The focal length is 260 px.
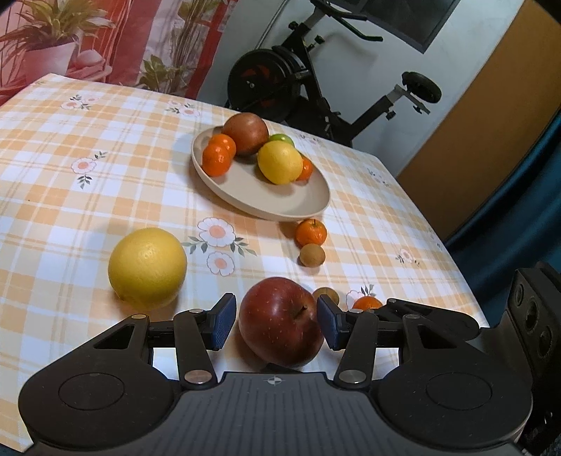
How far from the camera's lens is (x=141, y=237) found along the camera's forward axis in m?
0.158

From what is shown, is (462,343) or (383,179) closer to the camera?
(462,343)

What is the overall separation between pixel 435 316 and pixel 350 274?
5.47 inches

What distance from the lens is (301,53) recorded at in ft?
3.584

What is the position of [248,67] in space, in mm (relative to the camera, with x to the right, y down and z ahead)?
(-148, -959, 1248)

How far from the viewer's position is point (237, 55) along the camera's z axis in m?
1.322

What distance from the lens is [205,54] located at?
2.648ft

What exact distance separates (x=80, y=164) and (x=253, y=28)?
1.549 meters

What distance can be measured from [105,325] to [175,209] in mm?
139

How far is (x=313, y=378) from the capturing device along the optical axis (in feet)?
0.197

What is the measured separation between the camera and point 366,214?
42.2 cm

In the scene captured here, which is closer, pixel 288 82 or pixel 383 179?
pixel 383 179

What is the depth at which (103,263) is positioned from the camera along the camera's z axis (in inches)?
7.16

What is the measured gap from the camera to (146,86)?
68.4 cm

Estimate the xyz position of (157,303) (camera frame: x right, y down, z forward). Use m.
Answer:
(-0.078, 0.044, 0.158)

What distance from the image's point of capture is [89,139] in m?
0.257

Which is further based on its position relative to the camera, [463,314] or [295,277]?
[295,277]

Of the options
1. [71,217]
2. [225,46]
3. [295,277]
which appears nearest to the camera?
[71,217]

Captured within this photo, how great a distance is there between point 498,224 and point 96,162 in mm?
1019

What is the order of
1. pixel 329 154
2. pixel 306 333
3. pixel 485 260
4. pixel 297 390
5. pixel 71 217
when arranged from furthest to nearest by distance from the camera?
pixel 485 260
pixel 329 154
pixel 71 217
pixel 306 333
pixel 297 390

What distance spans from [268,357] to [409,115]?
1.500m

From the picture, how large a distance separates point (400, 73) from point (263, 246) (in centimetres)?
142.3

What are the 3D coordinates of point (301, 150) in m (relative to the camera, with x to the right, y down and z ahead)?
(0.051, -0.167, 0.481)
